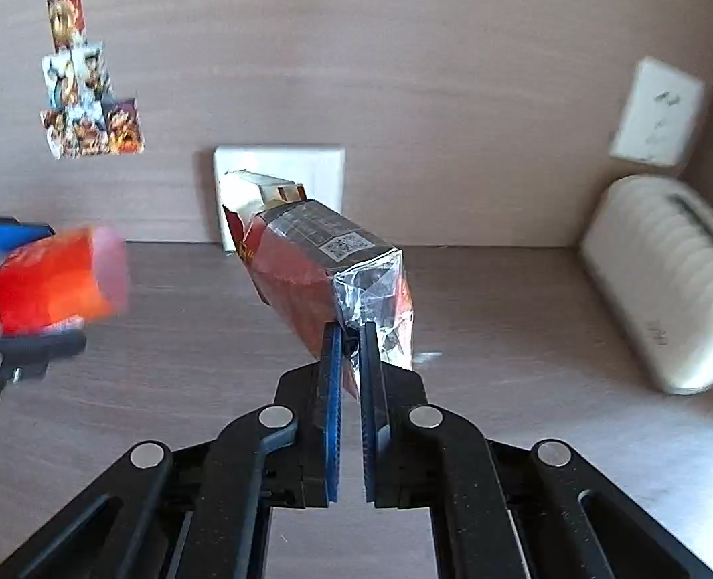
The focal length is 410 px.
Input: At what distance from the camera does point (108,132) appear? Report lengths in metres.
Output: The depth is 0.238 metres.
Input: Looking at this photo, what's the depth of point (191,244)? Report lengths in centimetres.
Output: Depth: 31.3 centimetres.
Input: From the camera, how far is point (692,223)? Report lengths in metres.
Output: Looks like 0.229 metres.
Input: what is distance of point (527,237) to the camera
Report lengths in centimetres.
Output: That's 33.6 centimetres.
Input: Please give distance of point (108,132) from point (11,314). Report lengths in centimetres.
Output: My estimate is 16.6 centimetres.
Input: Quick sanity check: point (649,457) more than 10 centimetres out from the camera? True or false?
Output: True.
